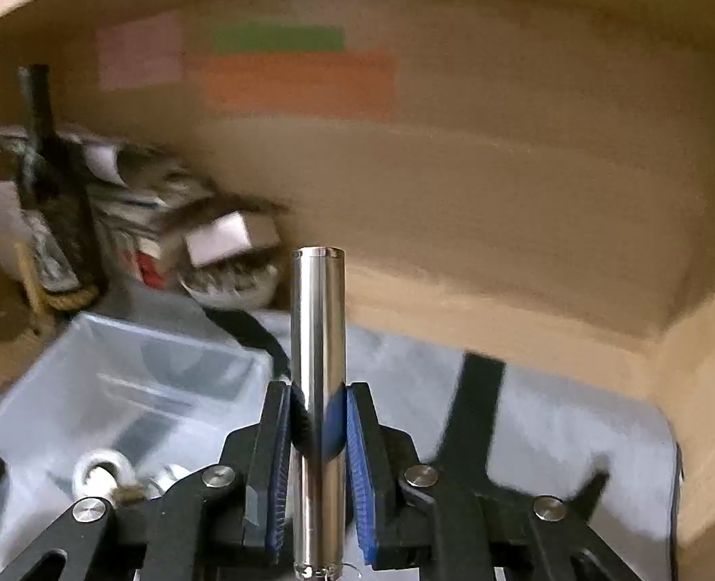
In this picture, how far from the camera is the spot at [347, 34]? Answer in mm. -> About 336 mm from the camera.
Which has the larger depth value, the spot at [391, 335] or the spot at [443, 529]? -> That would be the spot at [391, 335].
From where this photo was taken, how far away is the spot at [342, 192]? Answer in mm. -> Estimated at 419 mm.
The spot at [595, 517] closer than the spot at [437, 277]? -> Yep
Camera distance of the spot at [435, 368]? Answer in mm. -> Depth: 380 mm.
